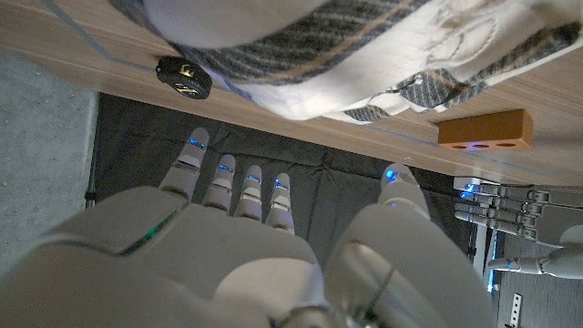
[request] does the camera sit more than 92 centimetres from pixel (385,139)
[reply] no
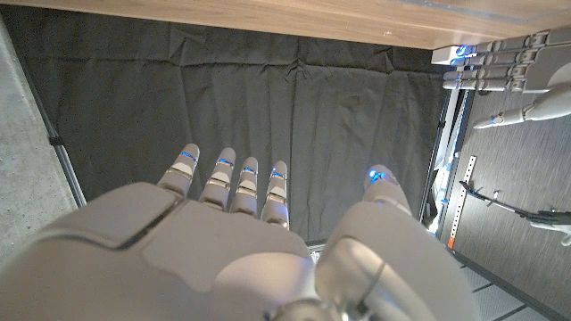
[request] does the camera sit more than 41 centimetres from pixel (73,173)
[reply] yes
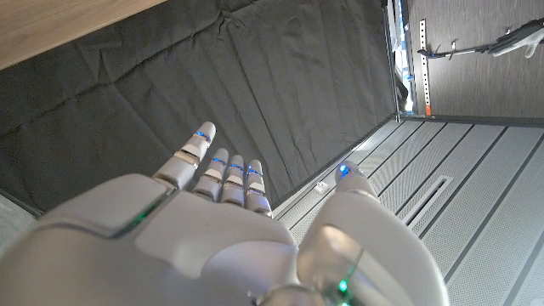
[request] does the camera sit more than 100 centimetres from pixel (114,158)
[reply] no
